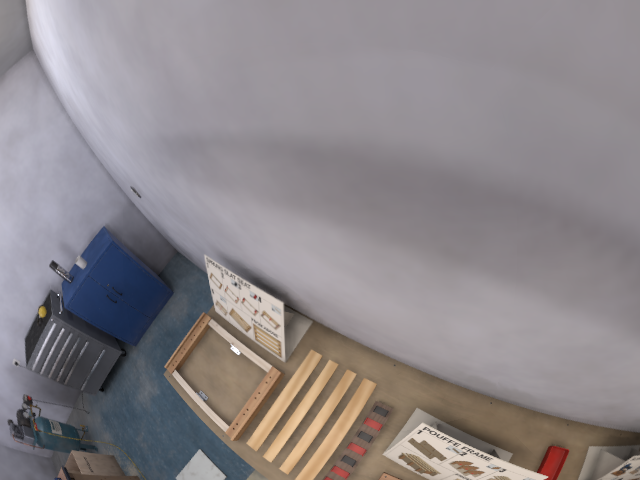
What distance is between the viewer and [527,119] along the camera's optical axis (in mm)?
106

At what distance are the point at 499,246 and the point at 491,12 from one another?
0.19 m

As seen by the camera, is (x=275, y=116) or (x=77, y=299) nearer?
(x=275, y=116)

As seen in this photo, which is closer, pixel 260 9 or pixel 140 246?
pixel 260 9

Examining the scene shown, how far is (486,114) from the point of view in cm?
12.3

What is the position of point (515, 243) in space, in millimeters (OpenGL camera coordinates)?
(178, -3, -180)

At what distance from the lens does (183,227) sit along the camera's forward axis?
42.05 inches

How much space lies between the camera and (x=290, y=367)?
32.90 inches

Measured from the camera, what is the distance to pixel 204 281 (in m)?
2.25

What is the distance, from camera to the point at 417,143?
173 millimetres

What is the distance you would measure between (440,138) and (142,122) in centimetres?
58.3

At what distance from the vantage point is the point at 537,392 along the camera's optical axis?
38.2 cm

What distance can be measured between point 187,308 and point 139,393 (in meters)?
1.01

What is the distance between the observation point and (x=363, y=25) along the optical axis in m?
0.12

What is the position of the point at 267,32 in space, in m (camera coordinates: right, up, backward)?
(-0.043, 0.169, -0.153)

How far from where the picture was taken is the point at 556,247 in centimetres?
15.1

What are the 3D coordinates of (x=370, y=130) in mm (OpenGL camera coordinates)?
(41, 89, -188)

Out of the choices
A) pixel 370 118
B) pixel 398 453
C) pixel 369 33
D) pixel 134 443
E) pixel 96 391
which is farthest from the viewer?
pixel 96 391

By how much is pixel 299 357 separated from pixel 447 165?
0.86m

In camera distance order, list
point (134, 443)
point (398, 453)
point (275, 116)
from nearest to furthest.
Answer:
point (275, 116) → point (398, 453) → point (134, 443)

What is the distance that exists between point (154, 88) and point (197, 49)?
6.77 inches

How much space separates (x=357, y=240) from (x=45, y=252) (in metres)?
2.66

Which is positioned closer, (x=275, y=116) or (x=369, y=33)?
(x=369, y=33)
